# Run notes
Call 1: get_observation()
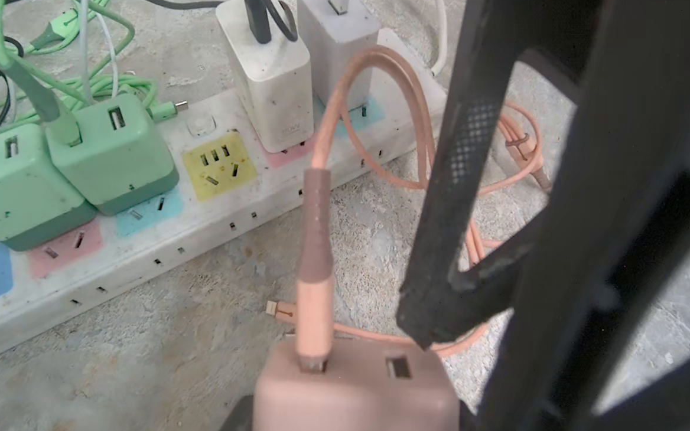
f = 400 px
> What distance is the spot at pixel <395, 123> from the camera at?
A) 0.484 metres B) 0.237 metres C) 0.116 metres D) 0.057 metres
B
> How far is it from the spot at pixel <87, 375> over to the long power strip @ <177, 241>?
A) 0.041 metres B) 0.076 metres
B
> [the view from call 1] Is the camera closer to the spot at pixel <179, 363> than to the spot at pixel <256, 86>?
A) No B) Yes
A
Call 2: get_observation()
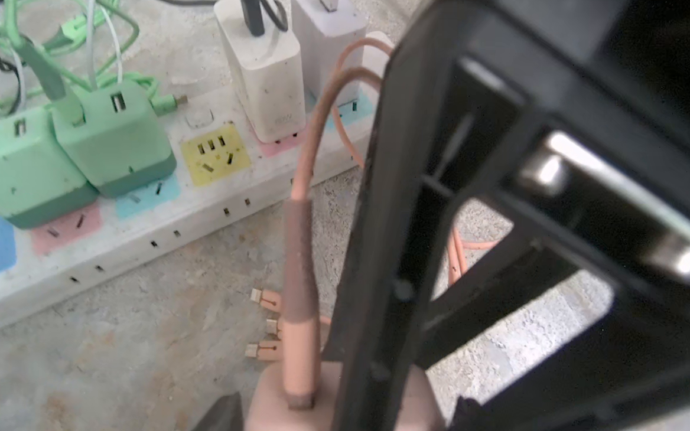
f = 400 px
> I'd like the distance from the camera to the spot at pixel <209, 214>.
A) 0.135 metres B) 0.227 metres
B
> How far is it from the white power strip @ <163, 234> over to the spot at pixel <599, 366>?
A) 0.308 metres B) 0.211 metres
B
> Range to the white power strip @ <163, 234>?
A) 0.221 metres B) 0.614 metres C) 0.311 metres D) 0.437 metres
A
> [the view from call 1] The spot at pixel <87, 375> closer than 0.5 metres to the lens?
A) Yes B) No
A
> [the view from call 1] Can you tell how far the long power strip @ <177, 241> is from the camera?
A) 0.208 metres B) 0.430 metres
A
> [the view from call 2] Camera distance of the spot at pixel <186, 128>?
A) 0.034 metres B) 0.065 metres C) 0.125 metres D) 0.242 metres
D
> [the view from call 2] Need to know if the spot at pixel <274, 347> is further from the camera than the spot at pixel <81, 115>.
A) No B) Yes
B
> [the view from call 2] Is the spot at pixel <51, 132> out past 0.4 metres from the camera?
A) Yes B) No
B
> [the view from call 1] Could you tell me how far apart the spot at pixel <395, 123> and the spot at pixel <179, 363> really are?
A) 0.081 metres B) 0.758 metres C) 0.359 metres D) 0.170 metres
D
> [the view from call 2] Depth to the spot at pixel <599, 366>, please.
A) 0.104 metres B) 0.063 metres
B
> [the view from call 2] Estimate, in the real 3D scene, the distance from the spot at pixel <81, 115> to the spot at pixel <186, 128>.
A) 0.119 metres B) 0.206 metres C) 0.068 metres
C
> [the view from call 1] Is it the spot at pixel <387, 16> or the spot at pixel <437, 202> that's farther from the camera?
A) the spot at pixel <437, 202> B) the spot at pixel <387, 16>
B
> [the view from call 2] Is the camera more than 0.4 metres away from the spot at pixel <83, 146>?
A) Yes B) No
B
